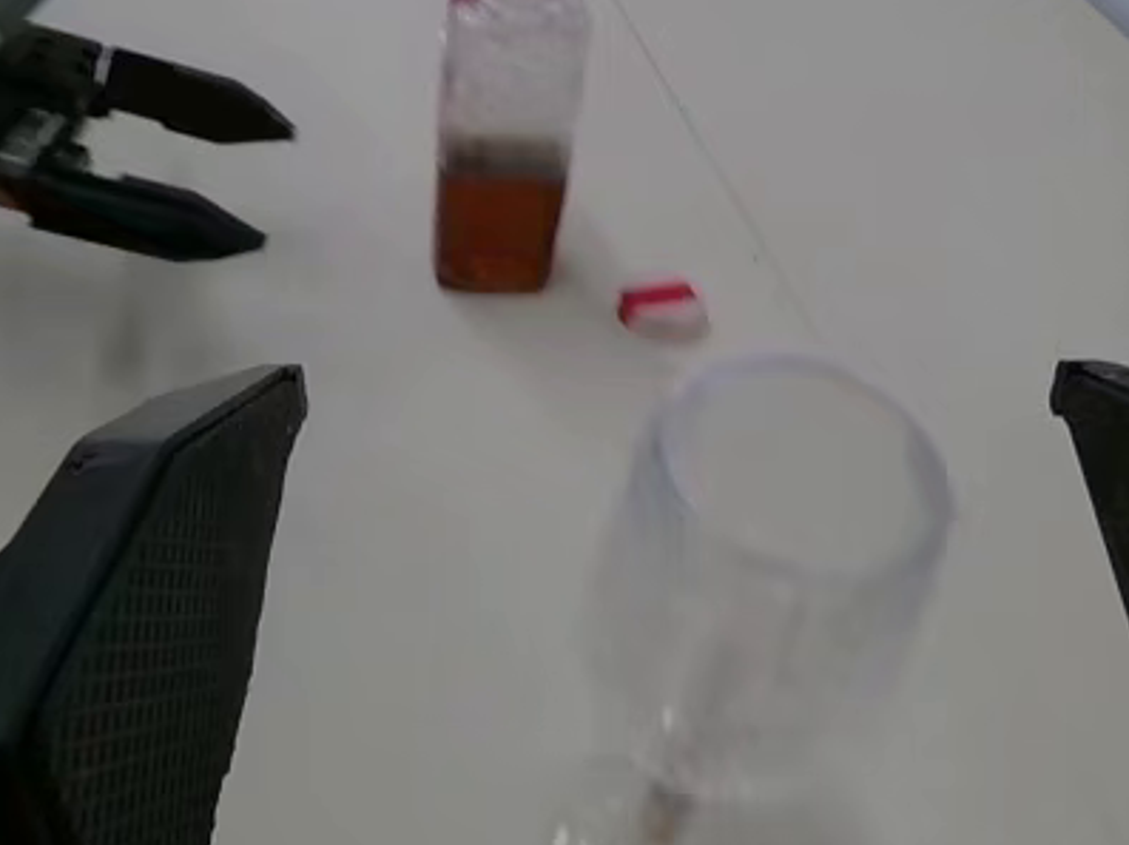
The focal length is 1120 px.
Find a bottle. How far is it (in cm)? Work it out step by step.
Pixel: (516, 29)
Edge pixels: (442, 100), (575, 111)
Size in the image = sqrt((575 - 442)^2 + (111 - 100)^2) = 133 px
Real size: about 5.4 cm
Distance = focal length * real size / size in the image = 1120 * 5.4 / 133 = 45.5 cm
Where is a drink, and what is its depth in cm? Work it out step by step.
Pixel: (499, 186)
Edge pixels: (439, 212), (558, 220)
Size in the image = sqrt((558 - 439)^2 + (220 - 212)^2) = 119 px
Real size: about 5.1 cm
Distance = focal length * real size / size in the image = 1120 * 5.1 / 119 = 48.0 cm
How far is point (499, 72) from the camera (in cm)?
43.2
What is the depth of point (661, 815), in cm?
32.1
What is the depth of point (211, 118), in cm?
44.8
